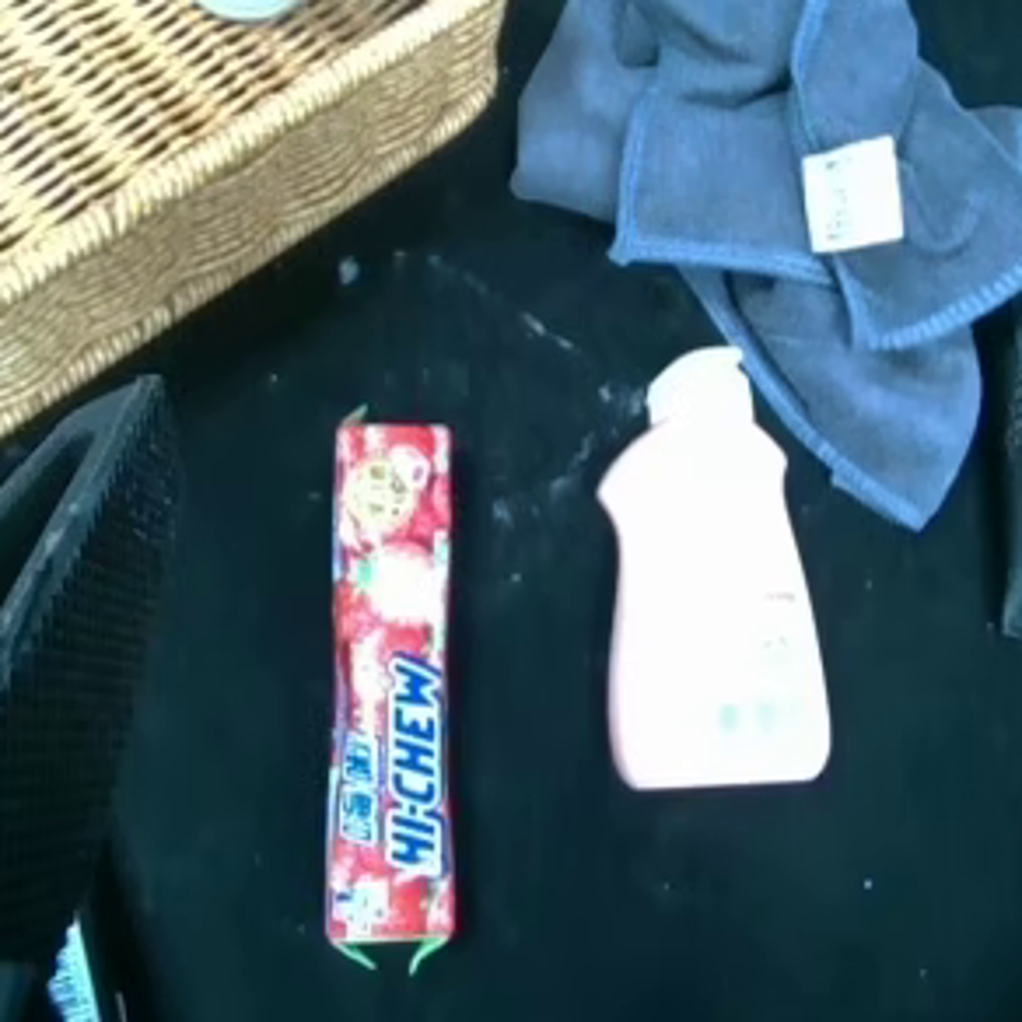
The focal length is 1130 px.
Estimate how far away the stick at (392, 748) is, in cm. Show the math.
Physical size ~ 12.5 cm
Endpoints: (392, 425), (392, 943)
Size in pixels = 943 - 425 = 518 px
Distance = focal length * physical size / size in pixels = 1130 * 12.5 / 518 = 27.3 cm
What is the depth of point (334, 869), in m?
0.263
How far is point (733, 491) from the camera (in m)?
0.295
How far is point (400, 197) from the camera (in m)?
0.337
